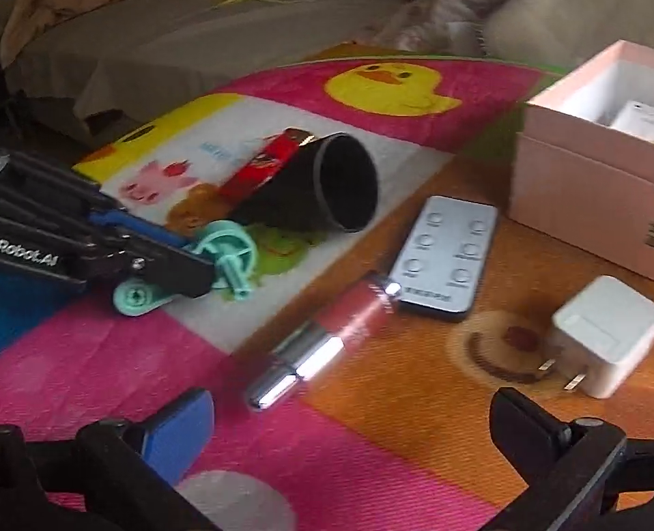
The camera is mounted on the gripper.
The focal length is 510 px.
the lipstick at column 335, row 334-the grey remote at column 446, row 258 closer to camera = lipstick
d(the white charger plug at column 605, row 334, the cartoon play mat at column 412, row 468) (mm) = 87
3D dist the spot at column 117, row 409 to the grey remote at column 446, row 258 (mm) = 160
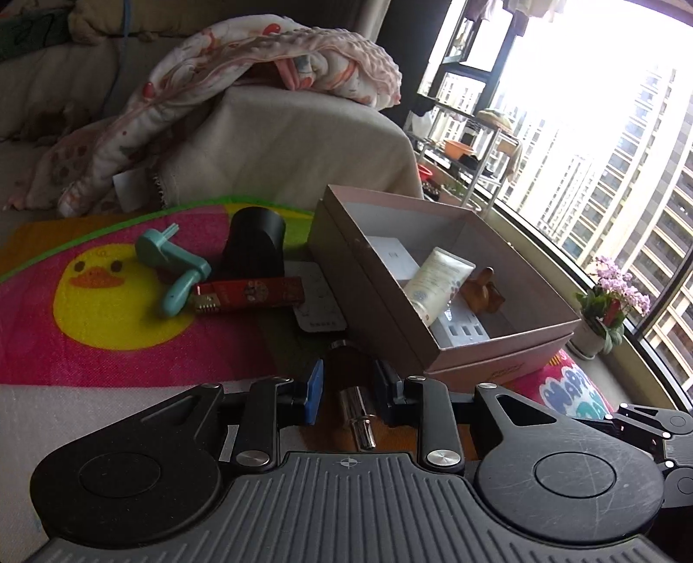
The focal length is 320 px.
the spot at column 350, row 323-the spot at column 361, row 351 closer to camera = spot at column 361, row 351
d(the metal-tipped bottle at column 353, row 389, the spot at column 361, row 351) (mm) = 32
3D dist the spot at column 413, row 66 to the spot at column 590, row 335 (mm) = 1468
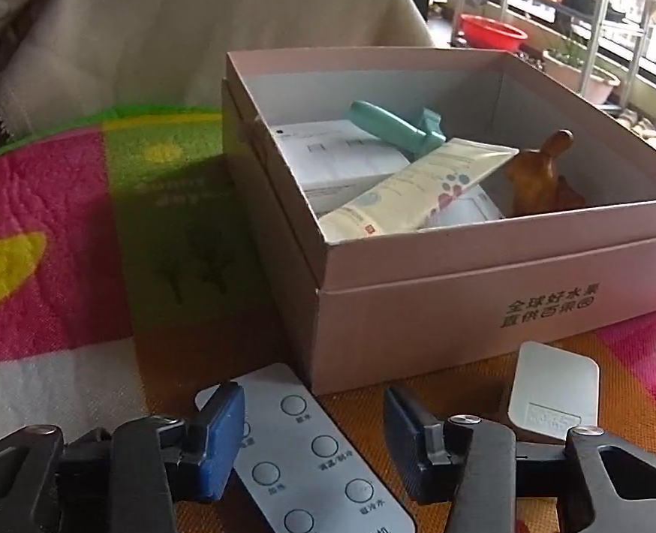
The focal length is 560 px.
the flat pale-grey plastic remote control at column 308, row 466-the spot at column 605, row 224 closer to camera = flat pale-grey plastic remote control at column 308, row 466
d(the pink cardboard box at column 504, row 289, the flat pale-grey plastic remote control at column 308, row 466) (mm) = 92
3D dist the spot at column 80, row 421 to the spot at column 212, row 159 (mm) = 199
